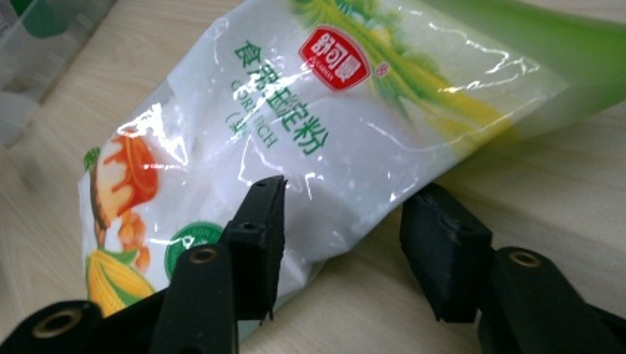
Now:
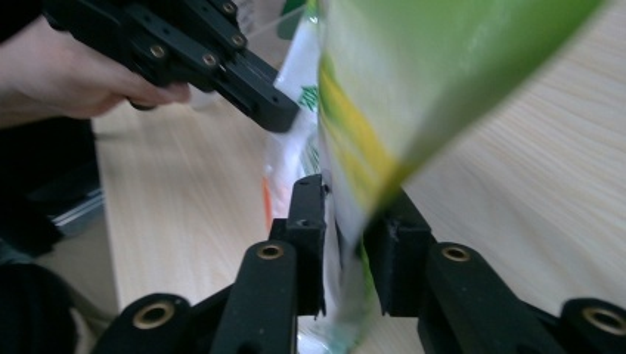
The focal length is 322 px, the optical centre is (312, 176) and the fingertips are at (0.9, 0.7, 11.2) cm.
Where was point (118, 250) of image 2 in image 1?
out of view
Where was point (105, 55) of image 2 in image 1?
out of view
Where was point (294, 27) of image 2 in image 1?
[50, 17]
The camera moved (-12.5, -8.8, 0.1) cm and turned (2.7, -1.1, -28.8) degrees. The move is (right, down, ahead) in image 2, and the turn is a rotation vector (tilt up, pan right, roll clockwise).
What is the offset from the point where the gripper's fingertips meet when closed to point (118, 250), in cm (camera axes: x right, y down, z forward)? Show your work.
Same point in image 1: out of view, so can't triangulate
Depth ≈ 25.6 cm
Right of the camera ≈ -15.6 cm
Down from the camera ≈ 5.9 cm
From the fingertips = (right, down, depth) - fingertips = (-15.6, 5.9, 25.6) - (0.9, 0.7, 11.2) = (-16.5, 5.2, 14.4) cm
If I closed now, would that point be between the fingertips? no
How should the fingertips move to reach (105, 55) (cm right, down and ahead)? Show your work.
Same point in image 1: out of view, so can't triangulate
Depth ≈ 15.9 cm
Right of the camera = (x - centre x) × depth / focal length = (105 - 312) × 15.9 / 322 = -10.2 cm
Down from the camera = (y - centre y) × depth / focal length = (55 - 176) × 15.9 / 322 = -6.0 cm
From the fingertips = (right, down, depth) - fingertips = (-10.2, -6.0, 15.9) - (0.9, 0.7, 11.2) = (-11.1, -6.7, 4.7) cm
If I closed now, would that point be between the fingertips? no
